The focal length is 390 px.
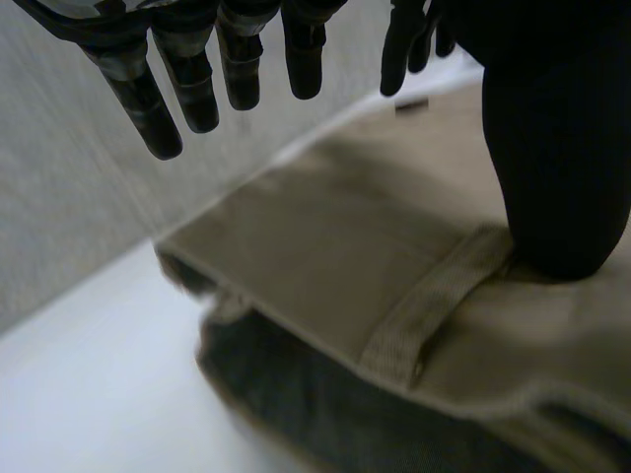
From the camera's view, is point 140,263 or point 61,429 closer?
point 61,429

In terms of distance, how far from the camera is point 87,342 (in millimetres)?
334

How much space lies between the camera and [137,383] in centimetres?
26.8

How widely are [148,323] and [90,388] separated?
0.07 m

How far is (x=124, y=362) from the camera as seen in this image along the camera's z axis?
0.958 feet

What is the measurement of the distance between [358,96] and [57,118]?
0.51 m

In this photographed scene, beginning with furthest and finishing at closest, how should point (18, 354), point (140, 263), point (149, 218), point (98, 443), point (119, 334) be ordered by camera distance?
1. point (149, 218)
2. point (140, 263)
3. point (18, 354)
4. point (119, 334)
5. point (98, 443)

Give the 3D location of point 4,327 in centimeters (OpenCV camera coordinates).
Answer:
(-39.7, 11.2, 48.8)

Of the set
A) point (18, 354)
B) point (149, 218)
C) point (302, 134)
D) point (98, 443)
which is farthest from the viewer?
point (302, 134)

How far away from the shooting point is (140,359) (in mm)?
290

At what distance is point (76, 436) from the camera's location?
241 millimetres

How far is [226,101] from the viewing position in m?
0.61

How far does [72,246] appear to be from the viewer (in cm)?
52.0

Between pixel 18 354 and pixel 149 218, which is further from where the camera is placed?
pixel 149 218

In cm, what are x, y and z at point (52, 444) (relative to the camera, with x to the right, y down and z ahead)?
(-16.5, 12.9, 24.1)

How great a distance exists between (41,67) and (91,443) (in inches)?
18.34

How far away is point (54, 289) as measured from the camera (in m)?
0.51

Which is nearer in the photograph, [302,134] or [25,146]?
[25,146]

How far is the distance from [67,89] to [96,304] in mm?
293

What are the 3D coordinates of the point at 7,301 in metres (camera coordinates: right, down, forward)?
(-0.392, 0.078, 0.487)

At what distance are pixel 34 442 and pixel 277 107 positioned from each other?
565 millimetres

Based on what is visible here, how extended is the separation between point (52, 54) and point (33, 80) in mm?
41

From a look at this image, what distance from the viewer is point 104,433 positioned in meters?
0.24
